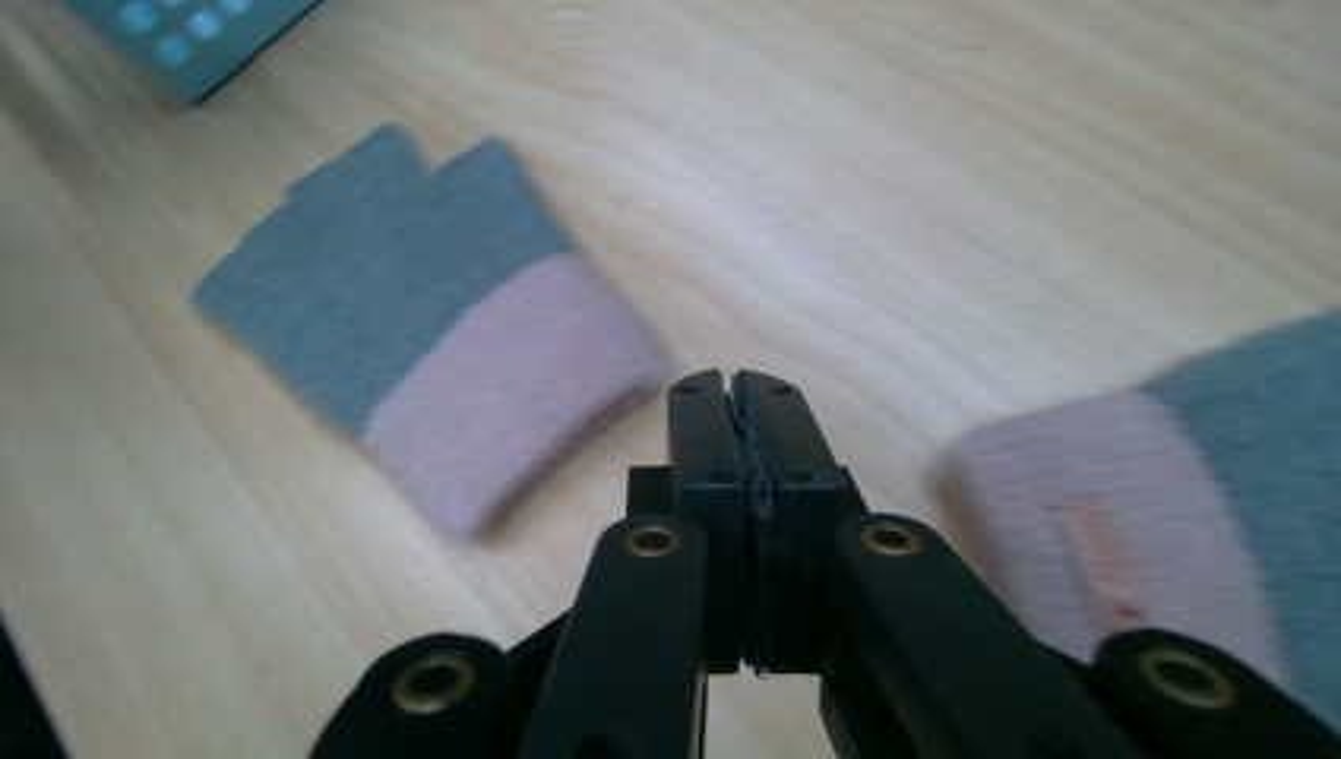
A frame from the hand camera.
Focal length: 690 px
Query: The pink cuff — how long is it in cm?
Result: 8.3 cm end to end.
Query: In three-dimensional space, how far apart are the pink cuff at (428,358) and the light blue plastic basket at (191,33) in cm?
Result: Just about 17.4 cm.
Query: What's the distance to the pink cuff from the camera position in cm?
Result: Around 20.6 cm.
